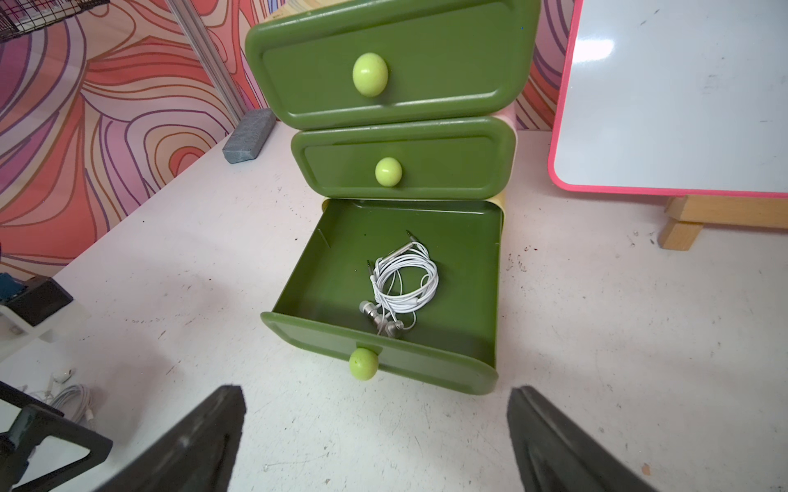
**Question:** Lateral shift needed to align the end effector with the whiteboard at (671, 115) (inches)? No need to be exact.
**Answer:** Close to 9 inches to the right.

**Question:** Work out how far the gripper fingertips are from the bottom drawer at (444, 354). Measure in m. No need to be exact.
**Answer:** I'd put it at 0.11 metres.

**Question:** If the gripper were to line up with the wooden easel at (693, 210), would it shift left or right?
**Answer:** The wooden easel at (693, 210)? right.

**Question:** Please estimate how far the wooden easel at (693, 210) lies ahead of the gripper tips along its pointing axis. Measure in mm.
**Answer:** Something like 165 millimetres.

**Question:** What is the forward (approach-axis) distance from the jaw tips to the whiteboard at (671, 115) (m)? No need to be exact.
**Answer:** It's 0.19 metres.

